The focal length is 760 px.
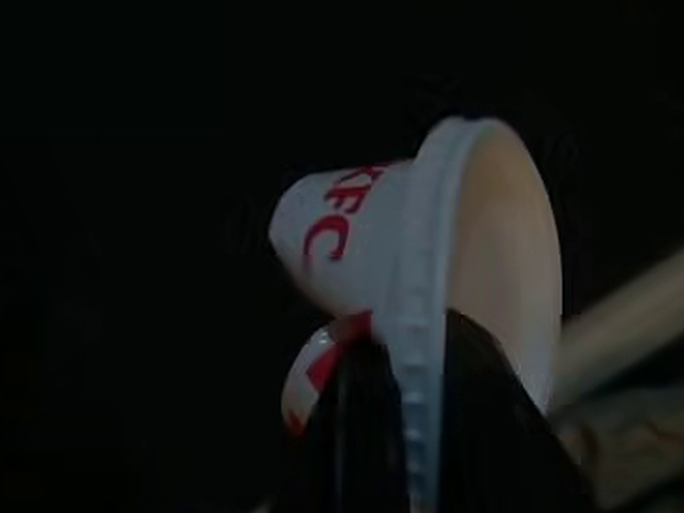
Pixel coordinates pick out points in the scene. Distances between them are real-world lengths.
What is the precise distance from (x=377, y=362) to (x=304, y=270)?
0.060 meters

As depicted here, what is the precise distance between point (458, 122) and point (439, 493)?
6.2cm

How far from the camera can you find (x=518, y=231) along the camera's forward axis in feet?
0.491

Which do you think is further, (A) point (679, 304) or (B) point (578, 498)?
(A) point (679, 304)

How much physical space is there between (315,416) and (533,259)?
0.278 feet

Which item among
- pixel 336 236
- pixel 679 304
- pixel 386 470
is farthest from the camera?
pixel 679 304

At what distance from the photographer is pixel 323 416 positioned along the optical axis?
8.1 centimetres

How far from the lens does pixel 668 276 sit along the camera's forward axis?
637 millimetres

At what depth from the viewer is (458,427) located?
3.15 inches

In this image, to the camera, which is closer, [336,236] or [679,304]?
[336,236]

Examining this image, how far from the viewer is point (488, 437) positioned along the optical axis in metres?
0.077

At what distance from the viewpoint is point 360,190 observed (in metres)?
0.138

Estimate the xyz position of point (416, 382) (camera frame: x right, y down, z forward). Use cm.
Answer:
(0.8, 1.4, 8.7)

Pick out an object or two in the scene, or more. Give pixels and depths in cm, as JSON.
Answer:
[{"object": "white lidded cup", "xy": [428, 272], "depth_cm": 9.3}]

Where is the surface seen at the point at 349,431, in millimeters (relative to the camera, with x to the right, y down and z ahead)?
(1, 18, 78)

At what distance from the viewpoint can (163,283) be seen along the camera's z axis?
0.511 meters

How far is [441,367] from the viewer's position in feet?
0.284
